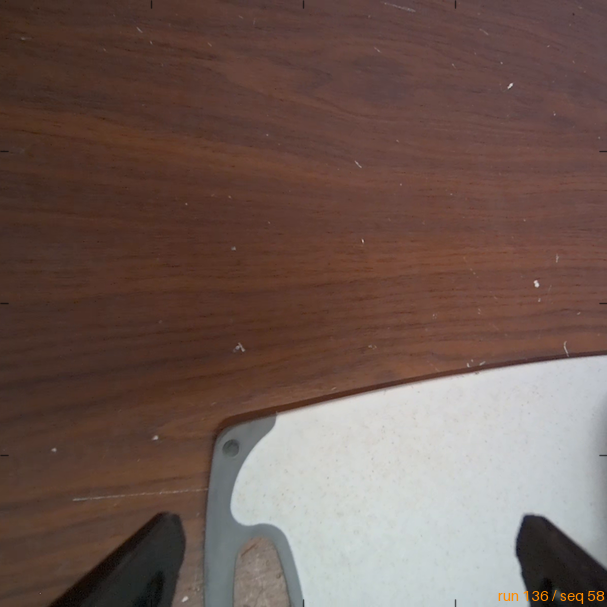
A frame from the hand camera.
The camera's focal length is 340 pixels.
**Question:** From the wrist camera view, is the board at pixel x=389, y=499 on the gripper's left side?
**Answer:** No

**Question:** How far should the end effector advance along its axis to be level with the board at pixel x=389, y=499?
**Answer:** 6.6 cm forward.

